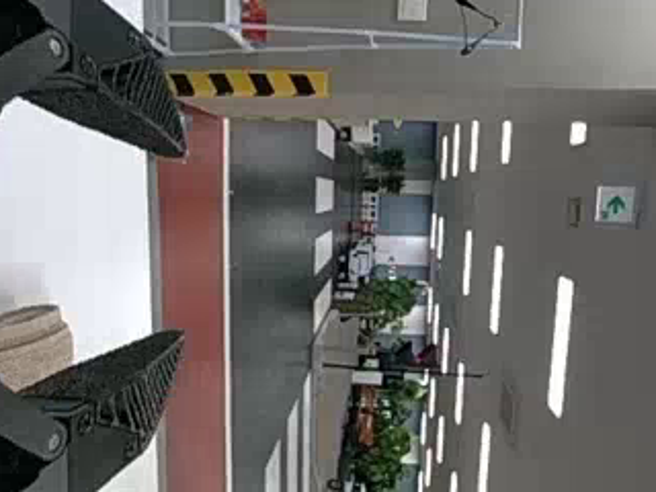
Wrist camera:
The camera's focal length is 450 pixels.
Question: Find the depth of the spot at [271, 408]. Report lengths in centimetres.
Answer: About 455.5 centimetres.

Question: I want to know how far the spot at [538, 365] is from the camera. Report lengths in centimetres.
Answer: About 454.9 centimetres.

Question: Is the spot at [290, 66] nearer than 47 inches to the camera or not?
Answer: No.

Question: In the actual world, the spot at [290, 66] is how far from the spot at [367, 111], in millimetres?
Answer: About 612 millimetres.

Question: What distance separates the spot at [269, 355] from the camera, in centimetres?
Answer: About 445.7 centimetres.

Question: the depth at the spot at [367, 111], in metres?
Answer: About 2.453 metres.

